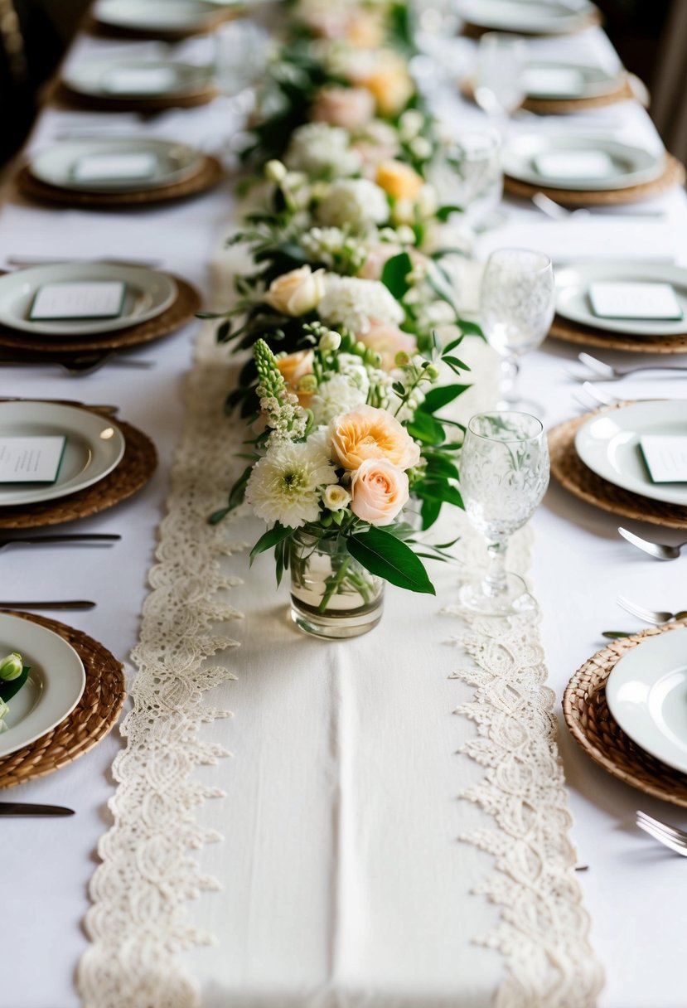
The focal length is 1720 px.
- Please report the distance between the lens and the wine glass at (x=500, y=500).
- 1.56 m
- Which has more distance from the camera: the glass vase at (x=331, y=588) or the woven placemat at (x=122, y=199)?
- the woven placemat
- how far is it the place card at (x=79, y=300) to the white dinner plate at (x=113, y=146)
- 0.59 m
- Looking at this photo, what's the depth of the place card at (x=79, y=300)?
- 2.09 m
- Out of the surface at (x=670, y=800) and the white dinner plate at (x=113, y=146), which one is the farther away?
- the white dinner plate at (x=113, y=146)
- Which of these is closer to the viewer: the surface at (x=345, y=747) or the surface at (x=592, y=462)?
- the surface at (x=345, y=747)
